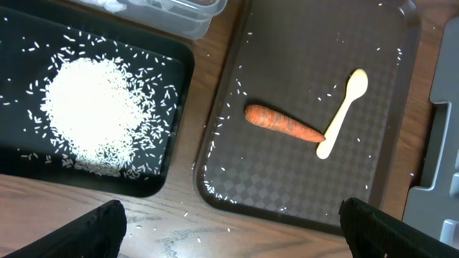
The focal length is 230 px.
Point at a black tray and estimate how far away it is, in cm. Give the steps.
Position in the image: (41, 20)
Edges: (71, 185), (100, 16)
Apparent size = √((100 - 71)² + (185 - 16)²) = 171 px
True size ≈ 20.4 cm
Depth = focal length × true size / apparent size = 230 × 20.4 / 171 = 27.4 cm
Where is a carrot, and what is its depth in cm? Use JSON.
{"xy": [267, 118], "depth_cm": 31.1}
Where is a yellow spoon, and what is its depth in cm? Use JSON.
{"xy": [357, 83], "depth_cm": 37.1}
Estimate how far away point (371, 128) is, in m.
0.377
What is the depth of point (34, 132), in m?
0.272
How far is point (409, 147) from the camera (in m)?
0.396
